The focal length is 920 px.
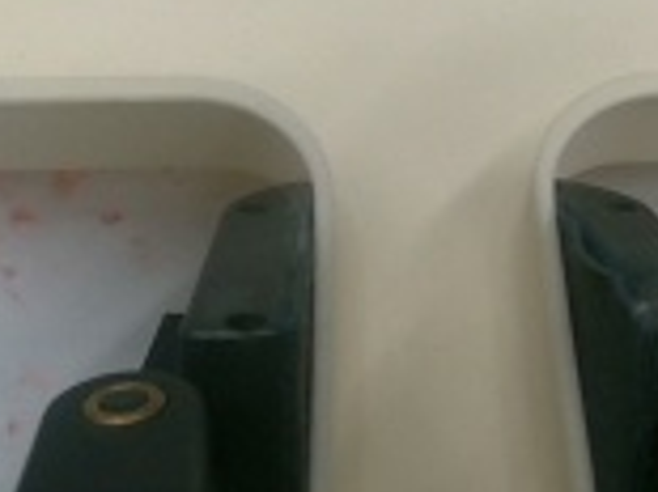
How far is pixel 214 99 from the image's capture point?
9.7 cm

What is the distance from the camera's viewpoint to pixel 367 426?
99mm

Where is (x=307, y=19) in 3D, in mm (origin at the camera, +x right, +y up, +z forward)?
(-2, 28, 118)

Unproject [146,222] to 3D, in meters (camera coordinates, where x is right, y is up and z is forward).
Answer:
(-0.026, 0.003, 0.136)

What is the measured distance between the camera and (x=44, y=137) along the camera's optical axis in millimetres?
105

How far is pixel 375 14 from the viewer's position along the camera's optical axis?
0.387 ft

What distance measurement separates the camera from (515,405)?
99 millimetres

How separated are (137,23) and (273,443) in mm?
66

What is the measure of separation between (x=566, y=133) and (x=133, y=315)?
2.57 inches

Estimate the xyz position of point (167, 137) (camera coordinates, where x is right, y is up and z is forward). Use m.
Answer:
(-0.018, 0.012, 0.106)

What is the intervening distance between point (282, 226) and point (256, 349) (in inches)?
0.94

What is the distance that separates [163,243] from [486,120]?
0.164ft

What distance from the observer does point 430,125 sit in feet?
0.372

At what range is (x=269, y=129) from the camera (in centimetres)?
10.1

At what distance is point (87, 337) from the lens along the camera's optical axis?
0.427 ft

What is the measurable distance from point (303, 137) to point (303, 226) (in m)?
0.012

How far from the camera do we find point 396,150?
11.2 centimetres
